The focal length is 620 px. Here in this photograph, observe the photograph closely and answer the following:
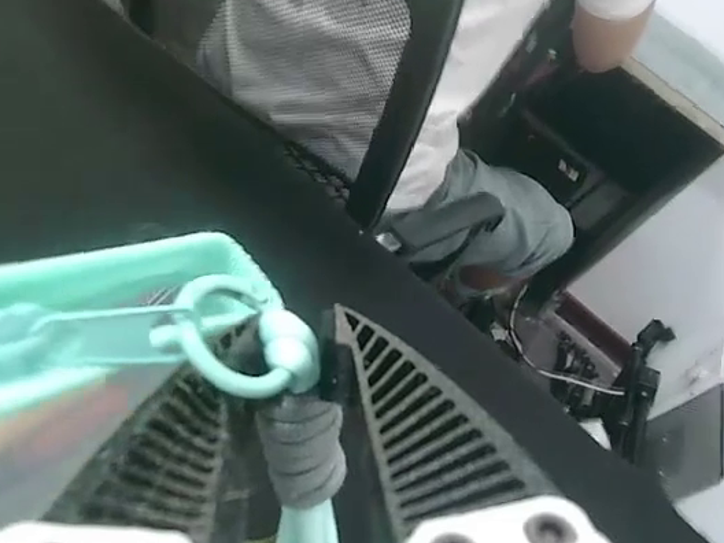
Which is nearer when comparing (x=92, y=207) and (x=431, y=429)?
(x=431, y=429)

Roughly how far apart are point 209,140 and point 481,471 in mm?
375

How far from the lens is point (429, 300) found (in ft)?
1.40

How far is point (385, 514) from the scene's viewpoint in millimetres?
88

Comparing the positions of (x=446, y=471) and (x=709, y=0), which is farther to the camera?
(x=709, y=0)

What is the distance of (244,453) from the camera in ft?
0.33

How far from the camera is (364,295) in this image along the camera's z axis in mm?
403

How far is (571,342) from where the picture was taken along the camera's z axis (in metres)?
1.46

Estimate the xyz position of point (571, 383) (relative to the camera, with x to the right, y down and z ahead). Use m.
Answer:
(0.447, 0.238, 1.344)

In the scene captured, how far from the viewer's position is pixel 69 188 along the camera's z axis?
13.77 inches

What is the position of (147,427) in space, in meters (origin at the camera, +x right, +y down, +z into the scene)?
(-0.033, 0.024, 0.097)

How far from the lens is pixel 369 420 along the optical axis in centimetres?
10.2

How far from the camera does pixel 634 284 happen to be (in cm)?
144.9

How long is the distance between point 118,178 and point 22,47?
0.396 feet

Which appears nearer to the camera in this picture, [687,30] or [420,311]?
[420,311]

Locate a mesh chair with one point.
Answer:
[300,39]

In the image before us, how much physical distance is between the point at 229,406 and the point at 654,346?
1.47 m

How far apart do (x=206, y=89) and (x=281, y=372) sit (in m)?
0.39
